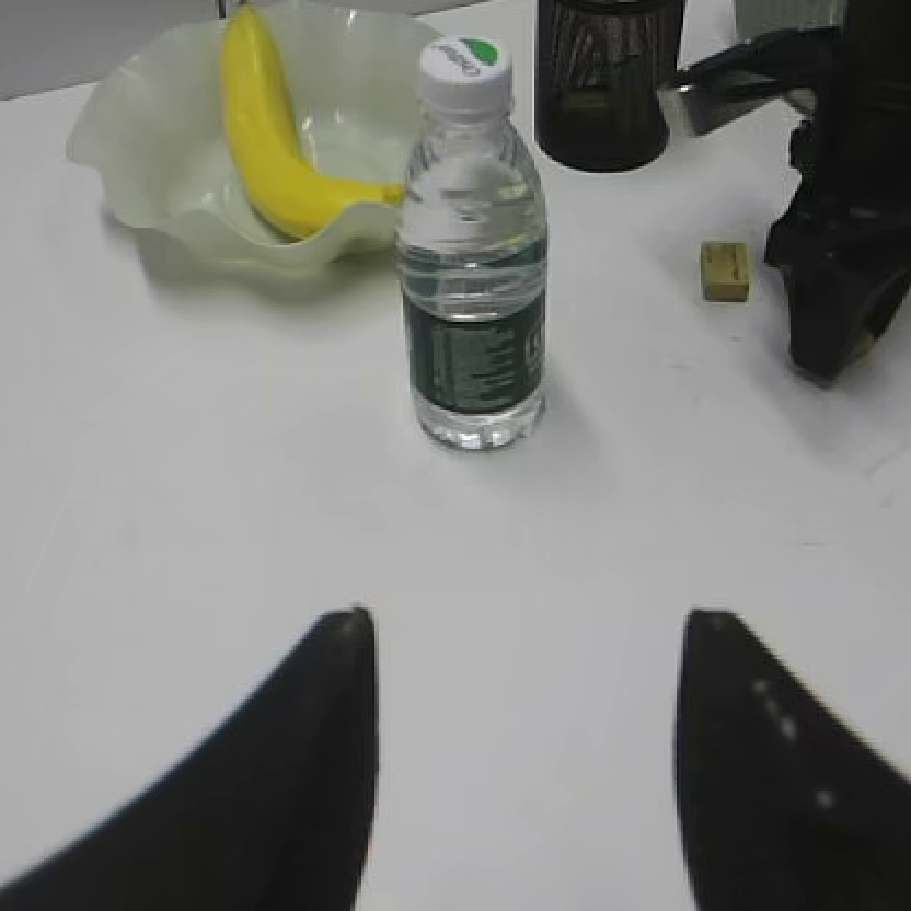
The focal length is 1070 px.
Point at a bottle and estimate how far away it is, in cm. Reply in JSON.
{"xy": [471, 231], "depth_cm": 37.0}
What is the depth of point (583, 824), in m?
0.349
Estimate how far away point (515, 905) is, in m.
0.333
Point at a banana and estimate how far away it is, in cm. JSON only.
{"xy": [296, 198], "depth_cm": 53.0}
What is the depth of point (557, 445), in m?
0.460
